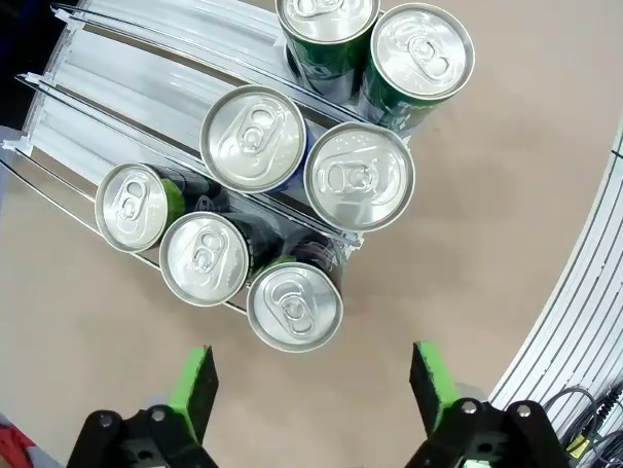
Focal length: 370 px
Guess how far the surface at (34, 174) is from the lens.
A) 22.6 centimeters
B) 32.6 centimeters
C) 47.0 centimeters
B
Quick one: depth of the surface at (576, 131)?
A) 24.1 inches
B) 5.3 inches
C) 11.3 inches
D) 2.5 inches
C
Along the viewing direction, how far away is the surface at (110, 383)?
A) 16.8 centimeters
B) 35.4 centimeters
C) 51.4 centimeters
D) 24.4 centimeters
B
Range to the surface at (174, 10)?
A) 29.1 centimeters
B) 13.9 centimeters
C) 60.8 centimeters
A
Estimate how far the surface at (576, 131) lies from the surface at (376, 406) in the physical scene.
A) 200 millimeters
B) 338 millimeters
B
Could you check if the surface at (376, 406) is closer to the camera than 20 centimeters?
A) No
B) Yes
A
